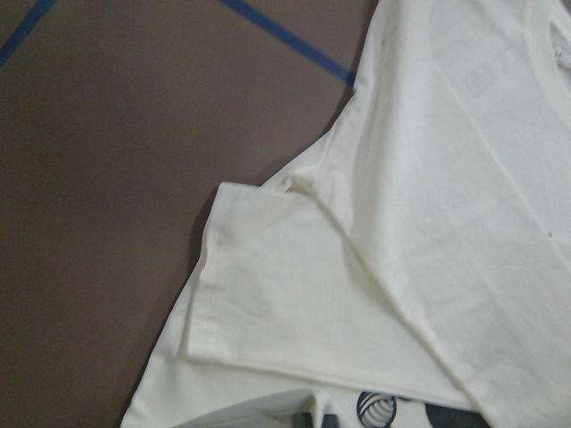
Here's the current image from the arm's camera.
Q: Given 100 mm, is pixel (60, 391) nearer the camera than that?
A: No.
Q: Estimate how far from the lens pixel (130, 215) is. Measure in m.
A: About 0.275 m.
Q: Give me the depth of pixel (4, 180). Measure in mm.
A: About 262 mm.
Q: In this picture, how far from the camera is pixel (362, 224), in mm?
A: About 310 mm.
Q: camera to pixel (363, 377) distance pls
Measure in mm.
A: About 295 mm.
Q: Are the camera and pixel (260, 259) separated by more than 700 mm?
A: No.
